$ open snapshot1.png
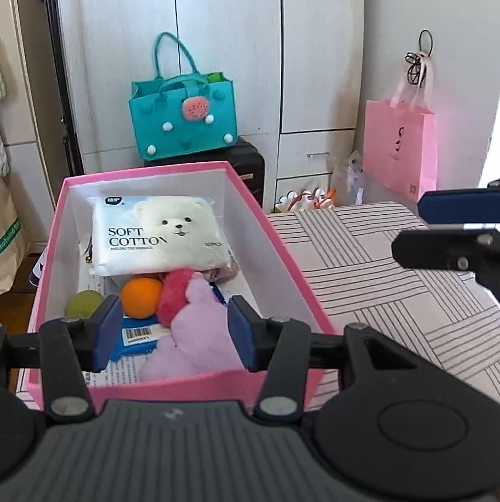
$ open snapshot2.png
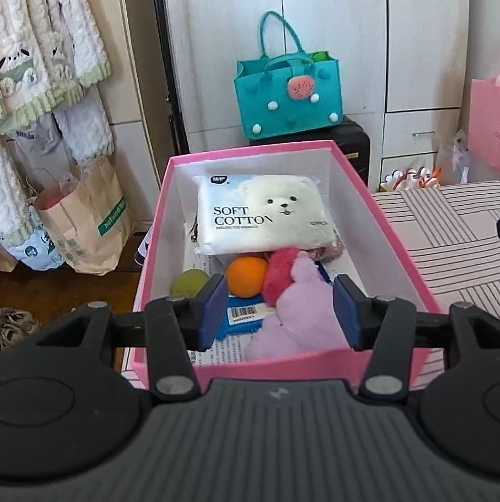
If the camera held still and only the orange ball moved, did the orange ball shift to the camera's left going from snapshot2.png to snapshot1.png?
yes
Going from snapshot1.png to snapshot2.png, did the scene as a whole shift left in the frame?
no
